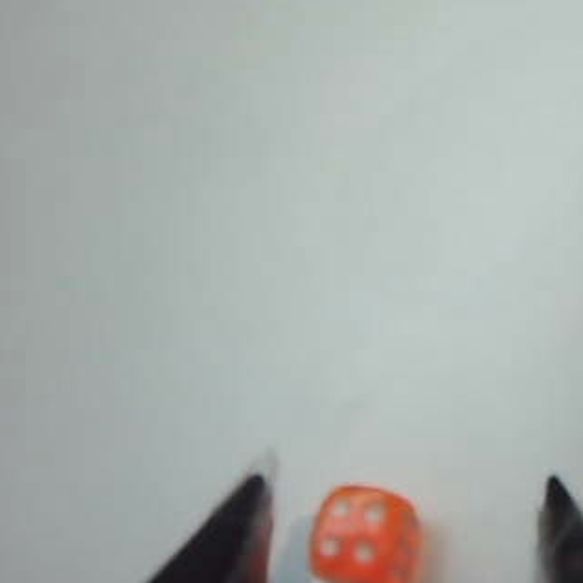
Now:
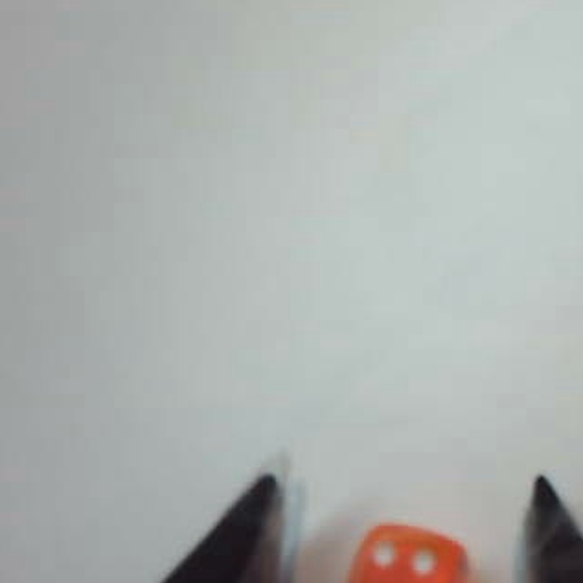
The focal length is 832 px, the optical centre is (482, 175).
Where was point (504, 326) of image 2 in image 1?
[450, 317]
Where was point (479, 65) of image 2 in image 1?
[427, 91]
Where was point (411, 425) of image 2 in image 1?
[370, 407]
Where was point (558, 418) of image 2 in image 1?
[496, 392]
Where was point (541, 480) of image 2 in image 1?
on the gripper
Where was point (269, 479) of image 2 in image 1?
on the gripper
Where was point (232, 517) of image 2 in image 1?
on the gripper
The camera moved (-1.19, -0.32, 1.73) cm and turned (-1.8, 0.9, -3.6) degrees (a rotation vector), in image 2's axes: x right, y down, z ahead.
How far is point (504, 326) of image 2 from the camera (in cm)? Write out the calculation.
In image 1: (450, 317)
Lens distortion: small
Without the rotation = (450, 317) rotated by (1.8, -0.9, 3.6) degrees = (429, 288)
Shift in x = 429 - 504 = -75 px
Pixels from centre = 429 - 482 = -53 px
Depth = (focal length * move right - pixels from centre * move ahead) / shift = (832 * (-1.19) - (-53) * 1.73) / (-75) = (-990.08 - (-91.69)) / (-75) = -898.39 / (-75) = 12.0 cm
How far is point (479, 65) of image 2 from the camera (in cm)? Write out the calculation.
In image 1: (427, 91)
Lens distortion: small
Without the rotation = (427, 91) rotated by (1.8, -0.9, 3.6) degrees = (420, 61)
Shift in x = 420 - 479 = -59 px
Pixels from centre = 420 - 482 = -62 px
Depth = (focal length * move right - pixels from centre * move ahead) / shift = (832 * (-1.19) - (-62) * 1.73) / (-59) = (-990.08 - (-107.26)) / (-59) = -882.82 / (-59) = 15.0 cm
